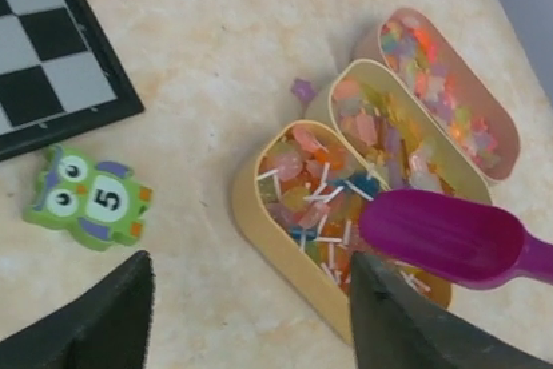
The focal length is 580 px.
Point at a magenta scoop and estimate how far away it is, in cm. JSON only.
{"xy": [456, 237], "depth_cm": 39.2}
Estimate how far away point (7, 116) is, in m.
0.34
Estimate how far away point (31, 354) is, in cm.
8.3
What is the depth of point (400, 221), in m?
0.41
